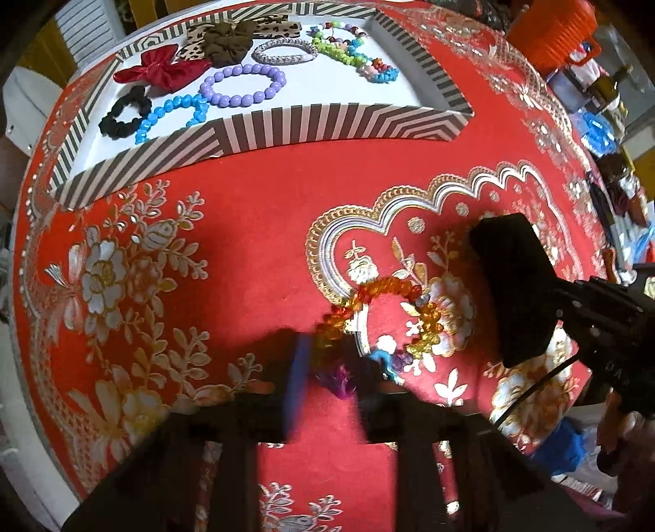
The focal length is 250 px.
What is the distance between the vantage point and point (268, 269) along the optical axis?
13.4cm

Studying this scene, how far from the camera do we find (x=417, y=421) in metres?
0.06

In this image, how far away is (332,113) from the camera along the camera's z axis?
127mm

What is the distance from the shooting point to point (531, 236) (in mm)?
136

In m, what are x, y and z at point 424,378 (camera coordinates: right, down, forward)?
(0.058, 0.062, 0.133)

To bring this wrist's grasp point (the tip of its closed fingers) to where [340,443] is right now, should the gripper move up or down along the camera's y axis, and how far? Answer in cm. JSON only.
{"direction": "down", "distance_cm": 6.1}

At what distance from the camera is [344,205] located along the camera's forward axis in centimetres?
14.8

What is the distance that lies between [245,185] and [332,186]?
0.05 metres

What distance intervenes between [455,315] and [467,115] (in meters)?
0.14

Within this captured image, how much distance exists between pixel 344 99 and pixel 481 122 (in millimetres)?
151

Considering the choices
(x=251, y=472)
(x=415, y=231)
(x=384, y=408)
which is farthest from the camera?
(x=415, y=231)

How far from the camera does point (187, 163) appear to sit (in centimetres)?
13.6

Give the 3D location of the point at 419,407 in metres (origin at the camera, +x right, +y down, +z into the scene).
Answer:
(0.029, 0.043, 0.070)

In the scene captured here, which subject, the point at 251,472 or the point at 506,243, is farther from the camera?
the point at 506,243

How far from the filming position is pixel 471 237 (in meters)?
0.16

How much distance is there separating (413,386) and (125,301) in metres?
0.18

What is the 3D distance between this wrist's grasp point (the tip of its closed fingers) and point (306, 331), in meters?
0.01

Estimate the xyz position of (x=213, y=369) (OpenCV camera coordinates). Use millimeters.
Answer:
(-62, 51, 120)

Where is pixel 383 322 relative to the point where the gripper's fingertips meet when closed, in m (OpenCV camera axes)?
(0.031, -0.008, 0.007)

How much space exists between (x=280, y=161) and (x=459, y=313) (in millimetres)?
151

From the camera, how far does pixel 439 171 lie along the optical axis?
16.5 cm

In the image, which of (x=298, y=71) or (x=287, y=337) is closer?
(x=287, y=337)

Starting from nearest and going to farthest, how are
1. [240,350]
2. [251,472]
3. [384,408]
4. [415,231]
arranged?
1. [251,472]
2. [384,408]
3. [240,350]
4. [415,231]

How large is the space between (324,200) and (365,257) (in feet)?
0.14

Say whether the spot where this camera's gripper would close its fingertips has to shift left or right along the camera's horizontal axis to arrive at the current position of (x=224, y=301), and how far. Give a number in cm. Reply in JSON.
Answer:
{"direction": "left", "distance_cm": 5.6}

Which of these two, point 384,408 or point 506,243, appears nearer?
point 384,408

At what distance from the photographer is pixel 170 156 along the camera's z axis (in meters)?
0.12
